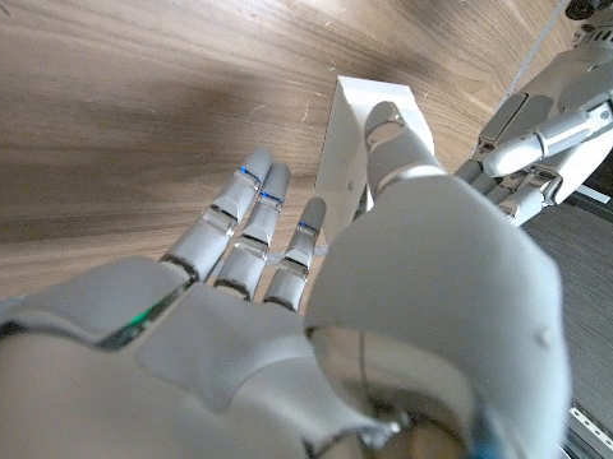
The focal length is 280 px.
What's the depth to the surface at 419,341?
About 5.5 centimeters.

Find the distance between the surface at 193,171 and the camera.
About 24.5 centimeters.

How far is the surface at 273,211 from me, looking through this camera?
About 14.2 centimeters.

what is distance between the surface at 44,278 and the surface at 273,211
About 20.8 centimeters.

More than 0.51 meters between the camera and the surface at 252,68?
No.

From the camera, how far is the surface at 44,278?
About 21.6 centimeters.

